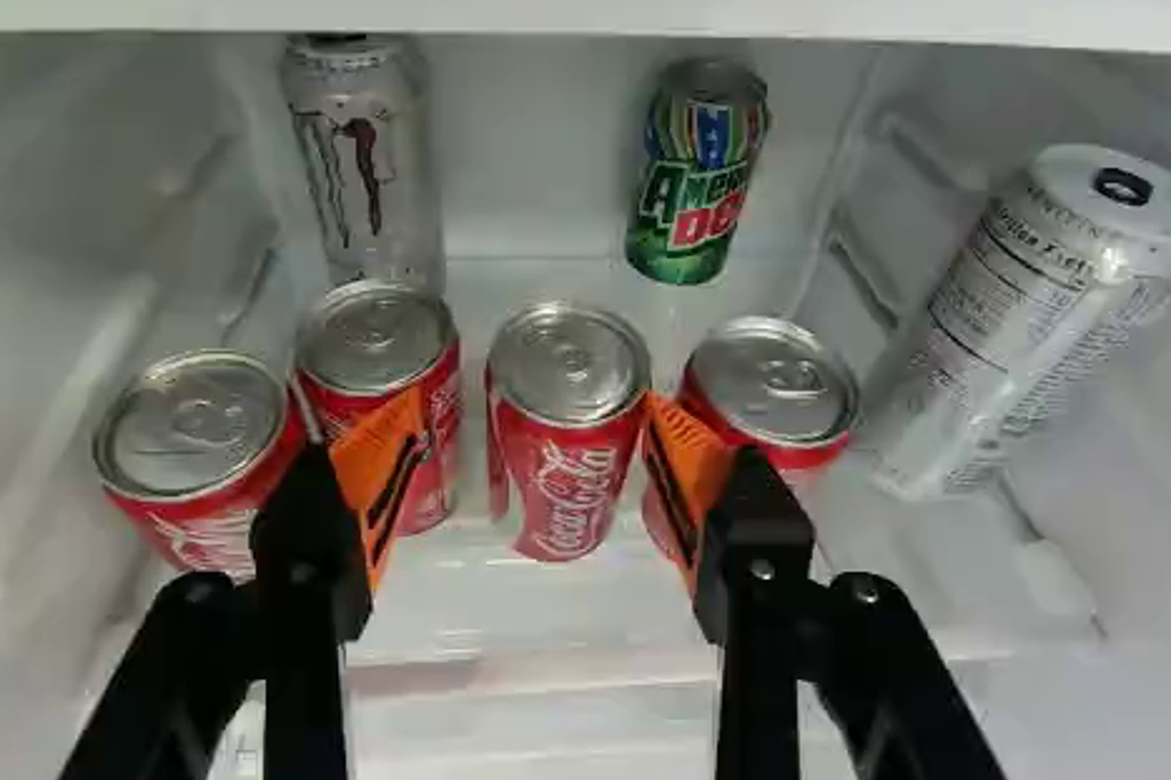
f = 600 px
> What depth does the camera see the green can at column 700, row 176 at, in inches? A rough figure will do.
13 inches
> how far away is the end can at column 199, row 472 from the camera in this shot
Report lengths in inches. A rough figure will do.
7 inches
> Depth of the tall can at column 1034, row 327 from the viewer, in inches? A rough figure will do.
8 inches
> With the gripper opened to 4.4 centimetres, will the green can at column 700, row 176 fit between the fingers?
no
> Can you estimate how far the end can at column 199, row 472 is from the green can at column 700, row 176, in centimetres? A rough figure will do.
27 centimetres
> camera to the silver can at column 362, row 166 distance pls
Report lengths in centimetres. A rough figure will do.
27 centimetres
